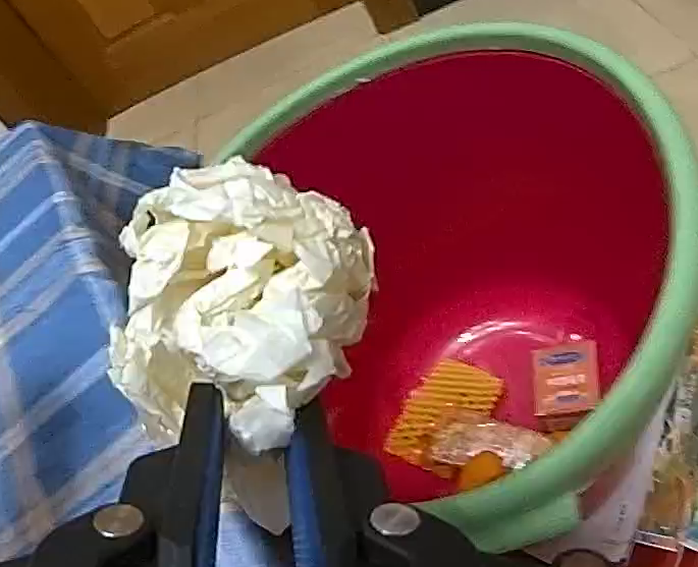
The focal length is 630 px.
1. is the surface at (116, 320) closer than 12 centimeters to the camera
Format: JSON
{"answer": false}
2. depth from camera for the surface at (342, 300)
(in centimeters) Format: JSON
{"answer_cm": 11.3}
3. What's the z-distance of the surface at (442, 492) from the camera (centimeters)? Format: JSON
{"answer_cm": 39.8}
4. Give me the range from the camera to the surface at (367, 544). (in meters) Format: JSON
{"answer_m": 0.080}
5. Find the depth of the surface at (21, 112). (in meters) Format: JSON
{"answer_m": 1.291}
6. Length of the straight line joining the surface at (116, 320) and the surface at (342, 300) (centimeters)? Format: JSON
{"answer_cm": 17.0}
